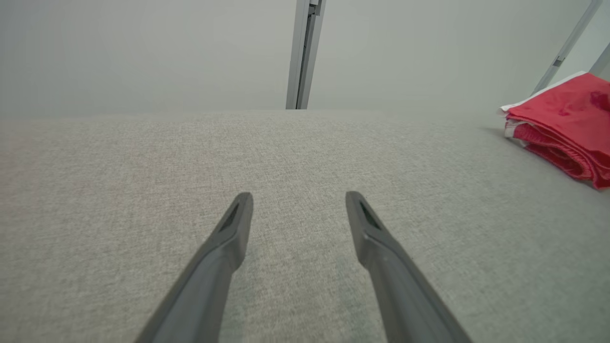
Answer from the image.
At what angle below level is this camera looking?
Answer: Approx. 35 deg
